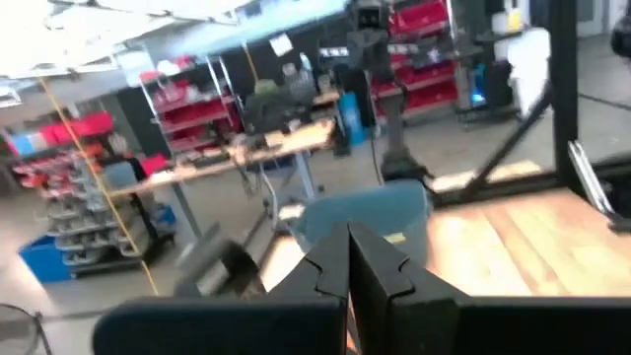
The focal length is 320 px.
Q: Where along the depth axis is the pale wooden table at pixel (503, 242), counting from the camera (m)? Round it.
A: 0.6
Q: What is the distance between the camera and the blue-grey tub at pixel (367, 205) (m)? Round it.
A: 0.7
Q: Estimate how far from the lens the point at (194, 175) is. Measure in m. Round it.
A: 2.3
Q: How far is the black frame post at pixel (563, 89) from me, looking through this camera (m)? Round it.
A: 0.7
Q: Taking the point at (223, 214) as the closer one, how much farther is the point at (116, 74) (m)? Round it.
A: 1.2
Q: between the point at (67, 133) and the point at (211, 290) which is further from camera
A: point at (67, 133)
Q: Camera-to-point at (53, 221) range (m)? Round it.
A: 2.8
